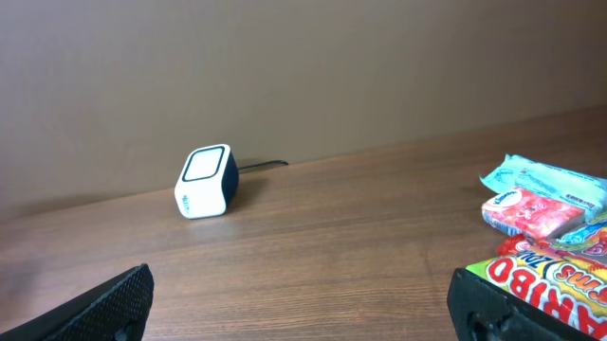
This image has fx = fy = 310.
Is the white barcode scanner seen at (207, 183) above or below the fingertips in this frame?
Above.
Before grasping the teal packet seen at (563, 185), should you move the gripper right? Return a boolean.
True
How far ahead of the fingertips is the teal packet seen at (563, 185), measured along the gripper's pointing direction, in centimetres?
About 23.4 centimetres.
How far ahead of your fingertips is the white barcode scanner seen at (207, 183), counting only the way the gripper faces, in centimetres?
About 38.5 centimetres.
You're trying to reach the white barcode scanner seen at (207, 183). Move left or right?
Left.
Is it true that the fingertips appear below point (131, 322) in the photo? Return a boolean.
False.
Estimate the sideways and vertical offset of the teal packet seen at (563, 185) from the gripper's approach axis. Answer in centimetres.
Right by 29.4 centimetres and down by 8.7 centimetres.
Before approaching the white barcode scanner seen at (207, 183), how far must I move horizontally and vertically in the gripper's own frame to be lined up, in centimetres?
Left by 15.9 centimetres and down by 16.3 centimetres.
